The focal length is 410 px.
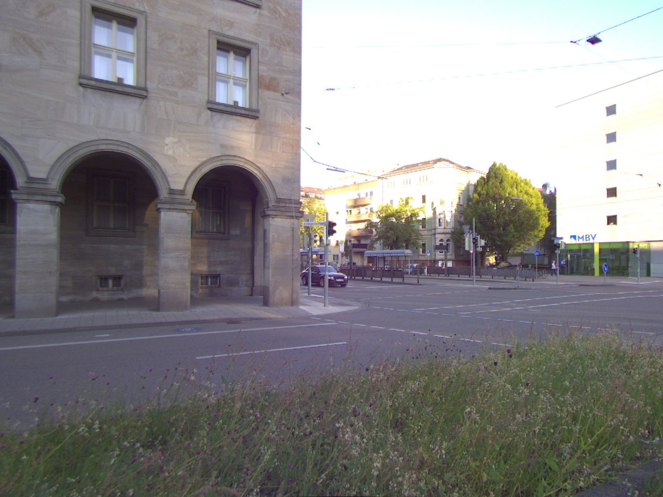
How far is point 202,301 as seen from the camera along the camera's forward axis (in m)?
14.9

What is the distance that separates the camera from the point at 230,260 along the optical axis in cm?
1755

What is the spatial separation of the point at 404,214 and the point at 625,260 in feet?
95.9

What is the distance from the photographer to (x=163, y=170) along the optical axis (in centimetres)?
1317

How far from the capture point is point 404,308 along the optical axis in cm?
1462

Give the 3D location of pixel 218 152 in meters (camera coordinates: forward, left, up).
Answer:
(14.04, 3.84, 3.13)

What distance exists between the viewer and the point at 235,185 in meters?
17.7

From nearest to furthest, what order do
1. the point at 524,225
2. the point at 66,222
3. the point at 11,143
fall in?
1. the point at 11,143
2. the point at 66,222
3. the point at 524,225

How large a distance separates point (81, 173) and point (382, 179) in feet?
197

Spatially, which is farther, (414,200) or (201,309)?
(414,200)

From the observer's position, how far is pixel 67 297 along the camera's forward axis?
582 inches

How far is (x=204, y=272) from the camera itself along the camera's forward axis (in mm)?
17107

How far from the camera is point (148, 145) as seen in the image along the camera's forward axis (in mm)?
12947

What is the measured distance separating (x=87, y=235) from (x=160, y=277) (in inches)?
167

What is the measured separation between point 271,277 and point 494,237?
46.5m

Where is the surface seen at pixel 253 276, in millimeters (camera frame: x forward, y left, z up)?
(17871, 3392, -1155)

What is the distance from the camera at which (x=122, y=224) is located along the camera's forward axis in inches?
626

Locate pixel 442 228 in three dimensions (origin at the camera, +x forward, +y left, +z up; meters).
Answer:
(62.27, -17.15, 2.92)

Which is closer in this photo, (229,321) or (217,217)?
(229,321)

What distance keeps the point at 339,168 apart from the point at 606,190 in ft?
131

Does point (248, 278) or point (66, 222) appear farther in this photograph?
point (248, 278)

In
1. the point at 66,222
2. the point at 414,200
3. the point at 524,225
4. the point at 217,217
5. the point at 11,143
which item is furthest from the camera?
the point at 414,200

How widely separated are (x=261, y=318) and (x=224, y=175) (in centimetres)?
765
